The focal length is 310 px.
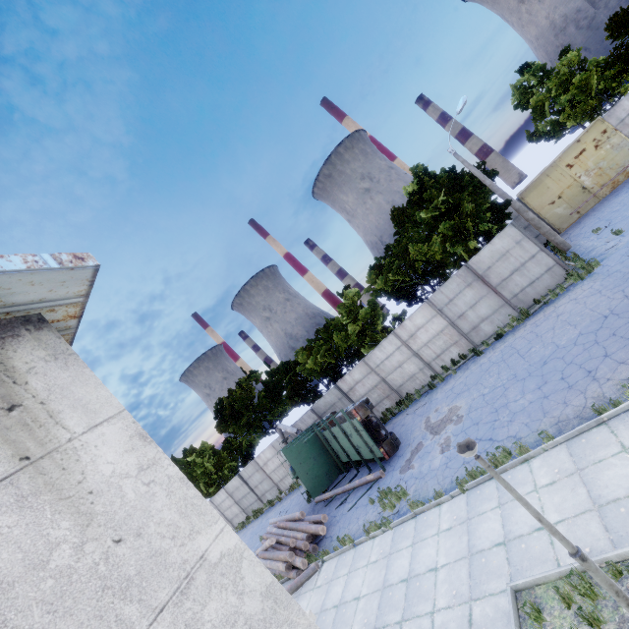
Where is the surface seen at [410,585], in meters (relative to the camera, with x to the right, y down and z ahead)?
(2.48, 7.01, 8.14)

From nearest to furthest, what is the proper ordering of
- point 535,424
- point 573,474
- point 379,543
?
point 573,474 < point 535,424 < point 379,543

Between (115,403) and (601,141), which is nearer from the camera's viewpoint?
(115,403)

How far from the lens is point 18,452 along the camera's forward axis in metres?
2.27

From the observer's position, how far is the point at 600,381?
8367 millimetres

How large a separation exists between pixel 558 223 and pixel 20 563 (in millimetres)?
27721

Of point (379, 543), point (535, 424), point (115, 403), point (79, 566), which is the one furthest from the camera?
point (379, 543)

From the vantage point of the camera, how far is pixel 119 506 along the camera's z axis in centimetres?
240

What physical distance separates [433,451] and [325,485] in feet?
27.7

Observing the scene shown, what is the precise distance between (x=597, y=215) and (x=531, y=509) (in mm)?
21343

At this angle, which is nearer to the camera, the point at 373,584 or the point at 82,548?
the point at 82,548

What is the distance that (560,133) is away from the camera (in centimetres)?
3086

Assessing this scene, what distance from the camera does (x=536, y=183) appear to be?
21172 mm

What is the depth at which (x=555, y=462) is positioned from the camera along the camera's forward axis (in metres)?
7.54

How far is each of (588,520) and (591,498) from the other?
47 centimetres

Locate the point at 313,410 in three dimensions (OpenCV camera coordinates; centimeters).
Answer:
(-11, 695, 2280)

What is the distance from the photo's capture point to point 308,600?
446 inches

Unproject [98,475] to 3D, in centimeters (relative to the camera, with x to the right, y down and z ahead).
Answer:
(-169, 126, 246)

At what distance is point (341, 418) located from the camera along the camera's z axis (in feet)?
53.5

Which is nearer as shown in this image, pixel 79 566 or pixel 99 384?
pixel 79 566

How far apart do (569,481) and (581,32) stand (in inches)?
3865

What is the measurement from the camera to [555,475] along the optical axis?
7.27 meters

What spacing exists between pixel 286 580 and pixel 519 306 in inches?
665
